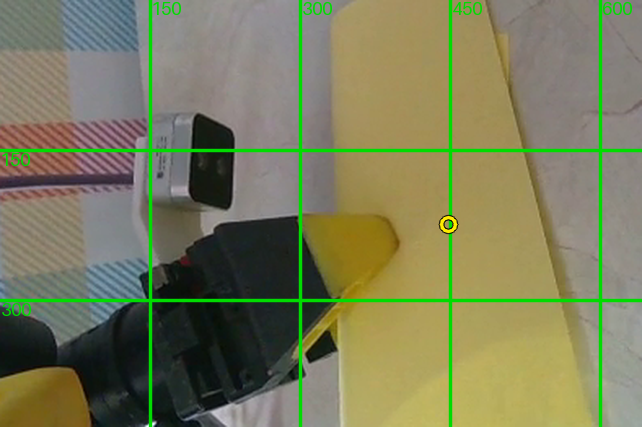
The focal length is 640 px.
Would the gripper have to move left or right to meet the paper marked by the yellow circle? Right, as far as I can tell.
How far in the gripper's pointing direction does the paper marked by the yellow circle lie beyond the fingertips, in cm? Around 16.9 cm forward.
